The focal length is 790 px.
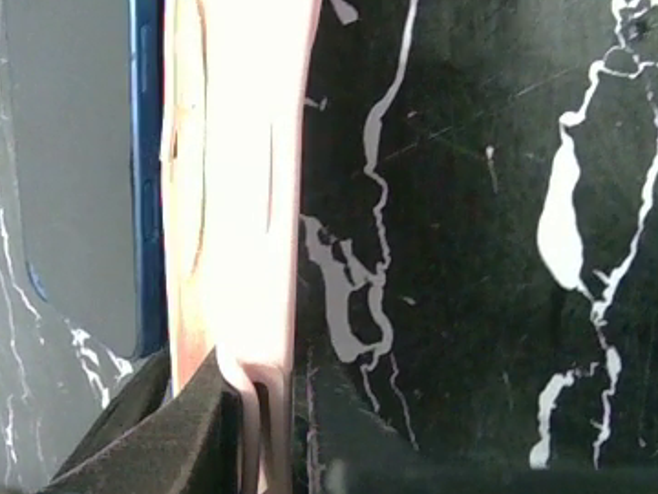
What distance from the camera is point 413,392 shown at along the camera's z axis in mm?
173

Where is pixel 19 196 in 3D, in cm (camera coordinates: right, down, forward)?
(-10.7, -1.7, 27.2)

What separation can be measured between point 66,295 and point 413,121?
0.512 feet

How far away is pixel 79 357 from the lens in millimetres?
275

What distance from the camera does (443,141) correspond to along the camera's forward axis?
6.03 inches

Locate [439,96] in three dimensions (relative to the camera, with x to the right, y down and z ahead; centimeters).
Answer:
(2.1, -2.9, 15.2)

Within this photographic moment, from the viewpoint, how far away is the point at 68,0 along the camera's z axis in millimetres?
218

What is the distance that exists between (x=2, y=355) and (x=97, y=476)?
0.267m

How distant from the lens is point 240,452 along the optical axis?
11.8cm

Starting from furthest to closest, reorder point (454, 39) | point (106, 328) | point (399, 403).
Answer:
point (106, 328), point (399, 403), point (454, 39)

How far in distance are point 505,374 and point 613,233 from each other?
0.121ft

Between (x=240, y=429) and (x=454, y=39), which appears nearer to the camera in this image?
(x=240, y=429)

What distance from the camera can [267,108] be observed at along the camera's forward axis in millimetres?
133

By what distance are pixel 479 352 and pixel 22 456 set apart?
24.6 cm

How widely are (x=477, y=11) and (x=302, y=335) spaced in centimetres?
8.8

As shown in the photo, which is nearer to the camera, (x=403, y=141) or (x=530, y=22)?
(x=530, y=22)

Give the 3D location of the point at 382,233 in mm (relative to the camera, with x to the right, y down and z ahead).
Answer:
(11, -3, 169)

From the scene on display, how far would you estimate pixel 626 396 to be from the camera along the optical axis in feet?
0.456

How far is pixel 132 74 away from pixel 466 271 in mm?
103

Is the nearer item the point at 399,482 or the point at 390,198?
the point at 399,482

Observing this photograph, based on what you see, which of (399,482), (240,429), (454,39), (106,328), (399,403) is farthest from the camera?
(106,328)

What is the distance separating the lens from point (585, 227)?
13.7cm

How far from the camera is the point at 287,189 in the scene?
0.131 m
